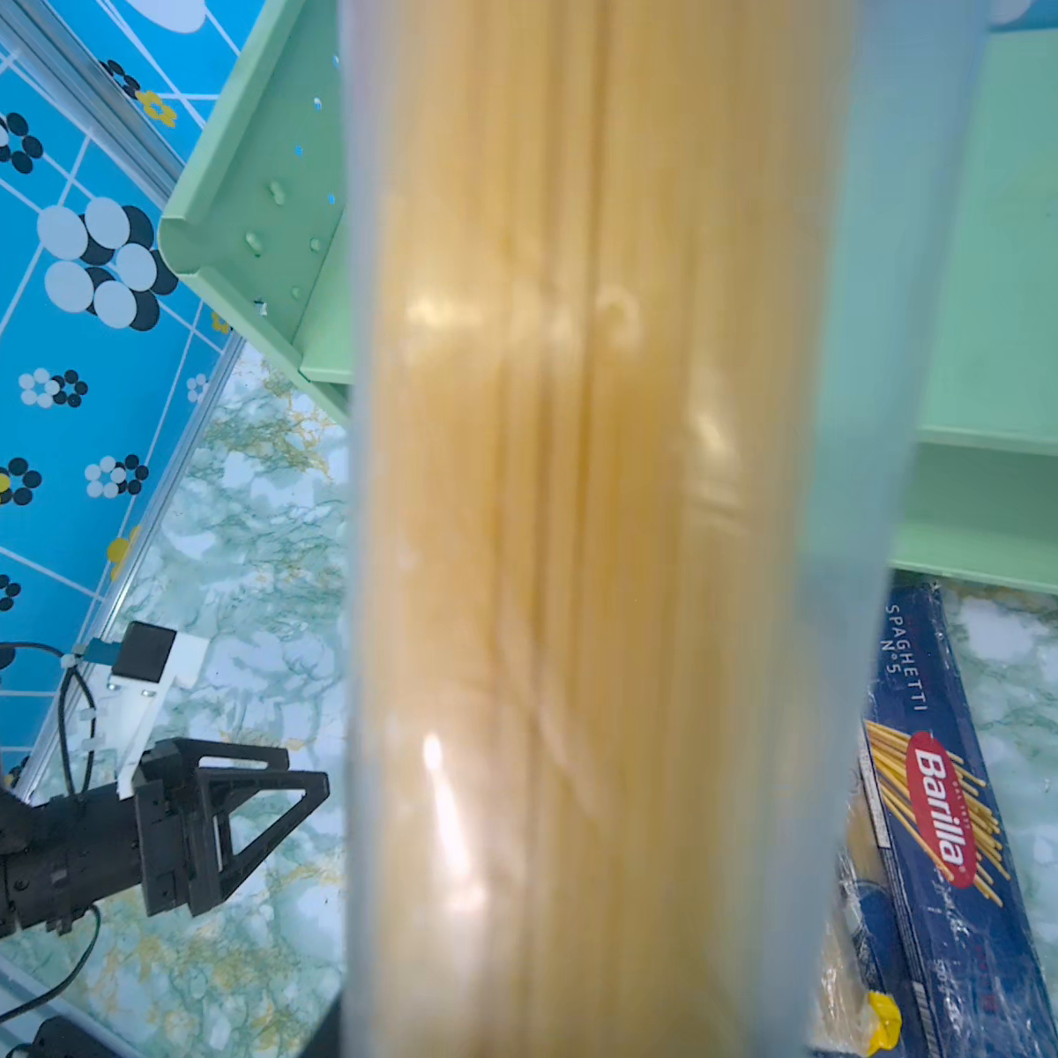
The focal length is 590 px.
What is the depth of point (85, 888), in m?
0.319
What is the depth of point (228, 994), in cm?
48.1
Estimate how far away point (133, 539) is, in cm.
72.6
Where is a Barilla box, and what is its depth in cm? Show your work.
Pixel: (979, 986)
Endpoints: (881, 846), (1000, 816)
Size in pixels = √((1000 - 881)² + (846 - 816)²) = 123 px
True size ≈ 7.4 cm
Distance from the camera = focal length · true size / size in pixels = 590 · 7.4 / 123 = 35.5 cm
